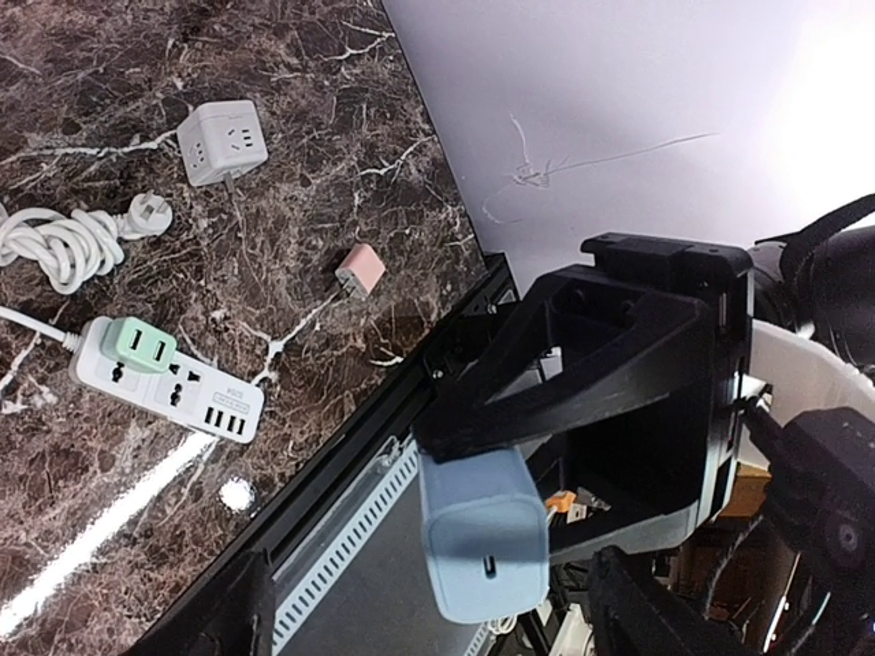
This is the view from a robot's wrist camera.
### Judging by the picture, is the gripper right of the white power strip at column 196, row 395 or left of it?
right

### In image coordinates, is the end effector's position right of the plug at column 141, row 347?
Yes

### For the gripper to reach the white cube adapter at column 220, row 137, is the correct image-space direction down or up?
up

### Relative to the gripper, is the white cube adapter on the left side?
Yes

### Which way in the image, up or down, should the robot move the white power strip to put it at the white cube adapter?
up

